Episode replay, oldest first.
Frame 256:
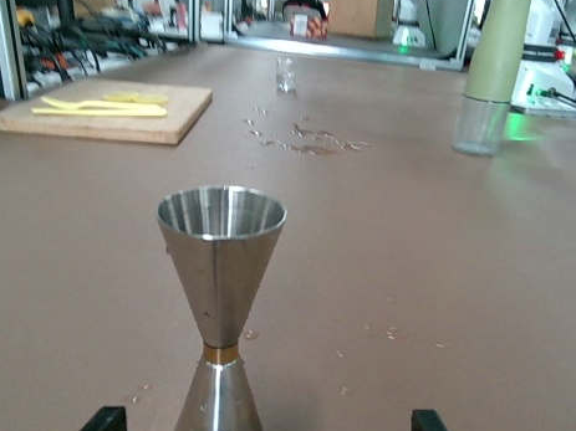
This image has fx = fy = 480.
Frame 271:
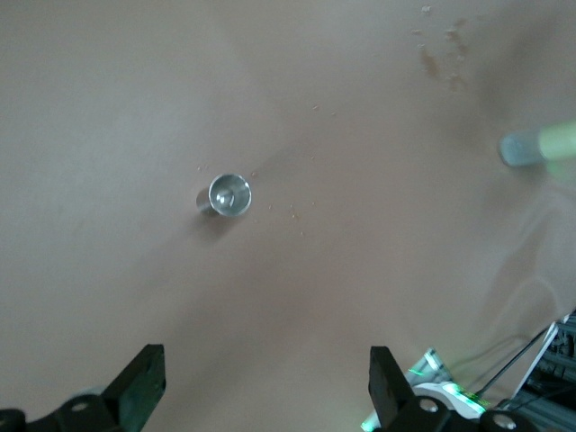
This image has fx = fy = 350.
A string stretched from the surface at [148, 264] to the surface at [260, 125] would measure 25.8 cm.
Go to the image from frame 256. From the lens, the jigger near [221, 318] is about 18.5 cm away.
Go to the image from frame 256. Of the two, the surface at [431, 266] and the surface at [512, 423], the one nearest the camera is the surface at [512, 423].
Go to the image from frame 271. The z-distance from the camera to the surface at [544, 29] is 81.1 cm.
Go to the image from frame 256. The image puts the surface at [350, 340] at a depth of 29.7 cm.
